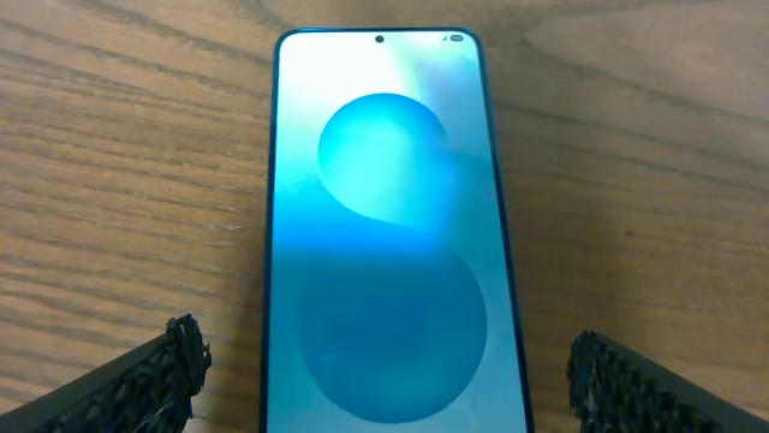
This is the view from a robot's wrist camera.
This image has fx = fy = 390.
- Which gripper-frame move puts the fingers right at the phone located at (385, 217)? Reply in plain English.
- Expressed in the hand's own frame, the displacement to the phone located at (385, 217) is 0 millimetres right, 21 millimetres up and 34 millimetres forward.
